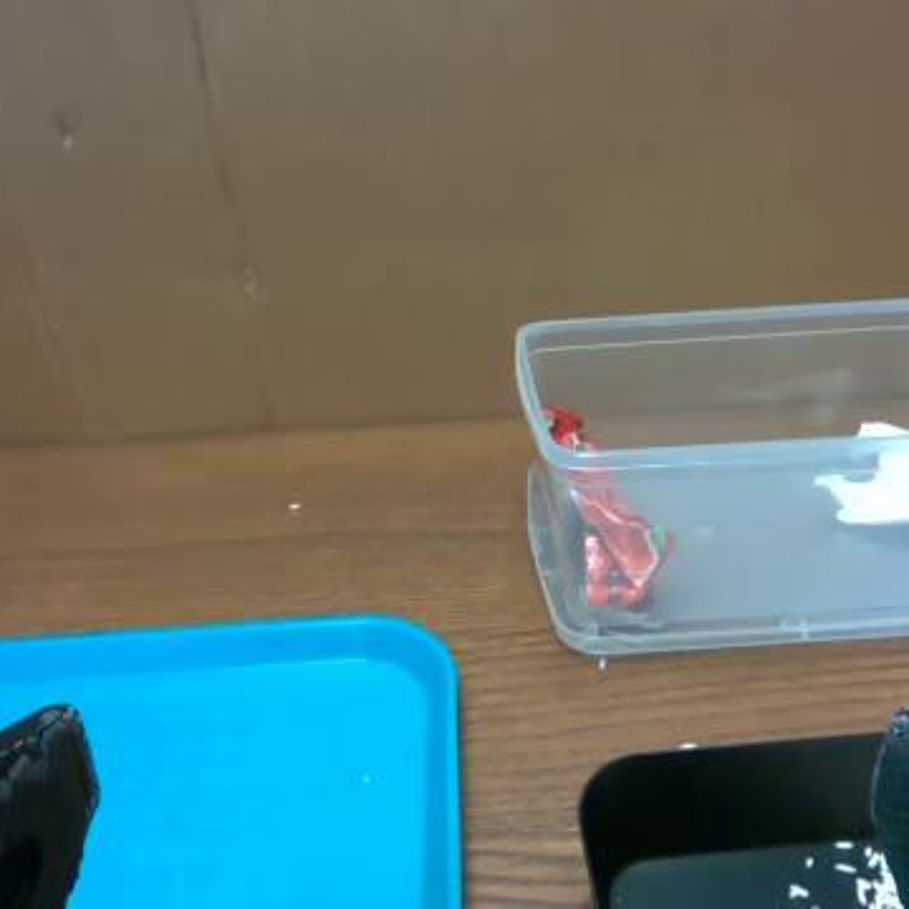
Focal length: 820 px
1. If the gripper were to line up with the shallow black rectangular tray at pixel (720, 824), would it shift left or right?
Right, as far as I can tell.
2. How far is the shallow black rectangular tray in front of your fingers, counting only the gripper's forward direction (cm)?
12.8 centimeters along the approach axis.
3. Hand frame: the shallow black rectangular tray's up/down offset from the tool axis (cm)?
Roughly 15.9 centimeters down.
